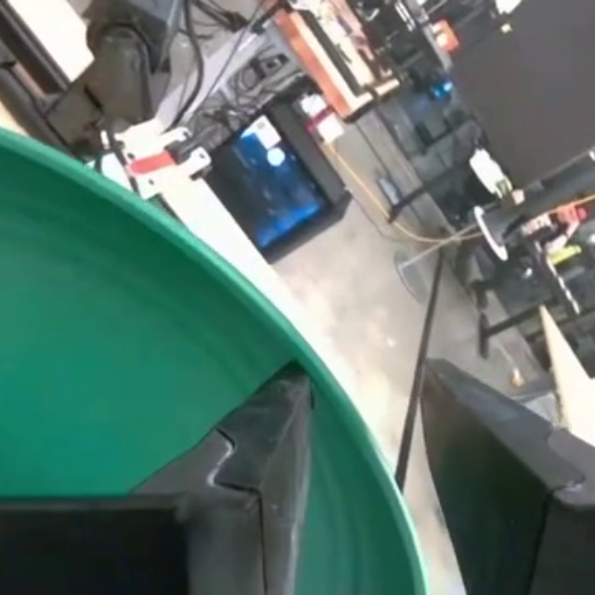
Prompt: left or right of the jaws: the green plate @ (42,337)
Response: I'm going with left.

Prompt: What is the remaining forward travel for the fingers to reach the green plate @ (42,337)?
Response: About 0.8 in along the axis.

